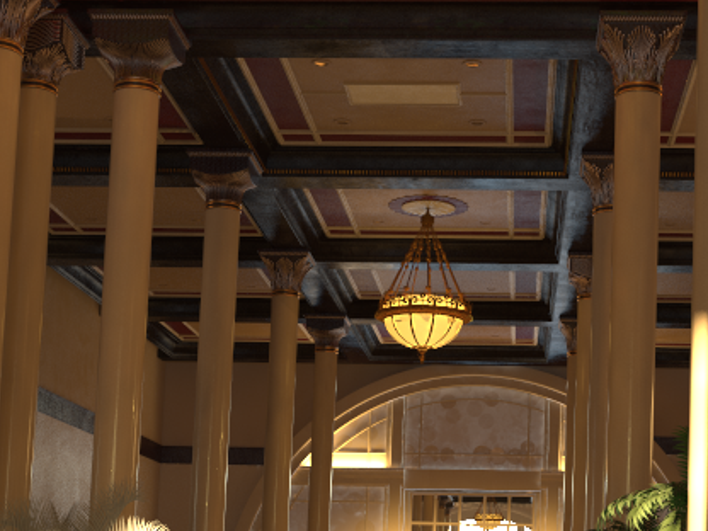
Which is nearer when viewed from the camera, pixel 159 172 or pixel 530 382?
pixel 159 172

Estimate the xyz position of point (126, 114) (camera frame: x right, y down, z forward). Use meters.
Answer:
(-1.77, -1.14, 11.96)

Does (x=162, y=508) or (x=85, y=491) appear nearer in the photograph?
(x=85, y=491)

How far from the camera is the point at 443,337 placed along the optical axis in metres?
17.6

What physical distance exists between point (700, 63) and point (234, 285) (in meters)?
9.79

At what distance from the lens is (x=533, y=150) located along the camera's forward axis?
1576 centimetres

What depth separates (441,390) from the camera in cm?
2754

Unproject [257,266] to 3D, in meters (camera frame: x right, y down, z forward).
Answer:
(-1.28, 0.04, 20.24)

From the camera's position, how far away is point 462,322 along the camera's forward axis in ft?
58.2

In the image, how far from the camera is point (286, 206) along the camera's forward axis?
17549 millimetres

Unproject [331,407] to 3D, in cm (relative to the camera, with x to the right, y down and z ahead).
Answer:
(-32, 222, 2303)

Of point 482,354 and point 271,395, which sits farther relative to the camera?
point 482,354

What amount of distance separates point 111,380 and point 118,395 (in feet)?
0.43

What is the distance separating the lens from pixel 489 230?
19.1 meters

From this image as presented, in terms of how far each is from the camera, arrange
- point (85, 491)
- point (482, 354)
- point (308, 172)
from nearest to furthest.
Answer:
1. point (308, 172)
2. point (85, 491)
3. point (482, 354)

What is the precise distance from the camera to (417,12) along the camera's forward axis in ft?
40.3

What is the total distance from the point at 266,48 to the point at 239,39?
0.86ft

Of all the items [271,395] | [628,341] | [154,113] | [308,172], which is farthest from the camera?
[271,395]

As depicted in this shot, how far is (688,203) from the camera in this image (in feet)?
57.7

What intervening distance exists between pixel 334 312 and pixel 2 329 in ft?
40.3

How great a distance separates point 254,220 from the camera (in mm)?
17955

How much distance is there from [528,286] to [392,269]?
9.70 feet

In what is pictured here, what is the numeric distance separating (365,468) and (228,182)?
12.8 meters
